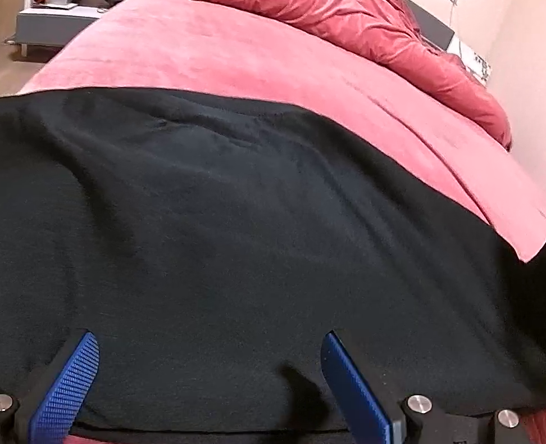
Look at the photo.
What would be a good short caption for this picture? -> Dark cloth spread over pink bedding
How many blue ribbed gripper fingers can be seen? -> Two
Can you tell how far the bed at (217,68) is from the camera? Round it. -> 16 in
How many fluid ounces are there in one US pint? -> 16 fluid ounces
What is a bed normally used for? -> A bed is normally used for sleeping or resting.
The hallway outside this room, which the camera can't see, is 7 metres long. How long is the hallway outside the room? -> The hallway is 7 metres long.
